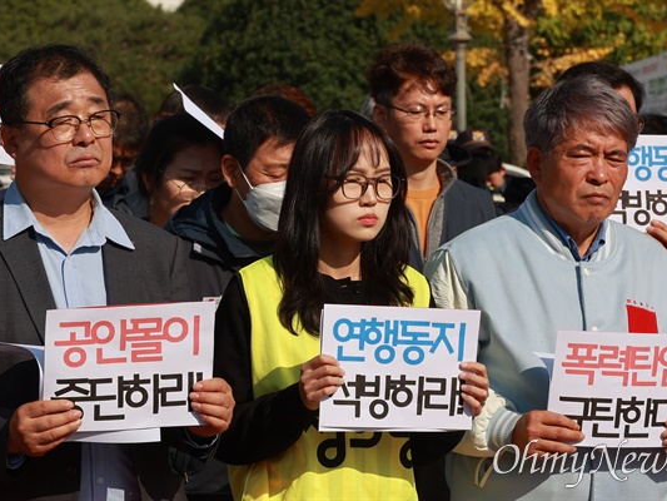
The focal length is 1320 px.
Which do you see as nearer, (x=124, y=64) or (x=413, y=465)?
(x=413, y=465)

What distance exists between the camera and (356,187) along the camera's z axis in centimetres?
411

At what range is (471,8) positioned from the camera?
1992 cm

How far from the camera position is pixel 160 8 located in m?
49.3

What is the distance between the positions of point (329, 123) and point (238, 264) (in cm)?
111

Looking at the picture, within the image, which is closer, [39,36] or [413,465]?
[413,465]

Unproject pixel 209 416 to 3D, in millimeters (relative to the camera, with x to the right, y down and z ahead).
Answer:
(-356, 477, 3800)

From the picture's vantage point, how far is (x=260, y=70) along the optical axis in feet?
109

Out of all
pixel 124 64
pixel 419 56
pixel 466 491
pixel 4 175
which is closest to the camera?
pixel 466 491

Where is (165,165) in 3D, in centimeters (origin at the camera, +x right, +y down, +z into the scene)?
(-76, -38, 598)

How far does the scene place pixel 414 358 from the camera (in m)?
3.94

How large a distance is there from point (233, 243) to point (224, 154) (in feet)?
1.43

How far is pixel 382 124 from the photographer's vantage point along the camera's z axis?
645 centimetres

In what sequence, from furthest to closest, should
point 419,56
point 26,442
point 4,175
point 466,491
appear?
point 4,175
point 419,56
point 466,491
point 26,442

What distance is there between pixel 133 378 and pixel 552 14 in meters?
16.7

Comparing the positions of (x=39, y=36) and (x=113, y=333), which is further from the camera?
(x=39, y=36)

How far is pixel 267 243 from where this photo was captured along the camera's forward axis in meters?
5.26

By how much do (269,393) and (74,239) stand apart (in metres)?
0.78

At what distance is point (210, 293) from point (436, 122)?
5.52 feet

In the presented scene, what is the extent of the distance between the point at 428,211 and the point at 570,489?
211 centimetres

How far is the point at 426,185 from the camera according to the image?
6200mm

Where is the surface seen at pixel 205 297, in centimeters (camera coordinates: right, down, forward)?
(-49, 18, 503)

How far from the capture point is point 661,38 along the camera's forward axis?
31.6 m
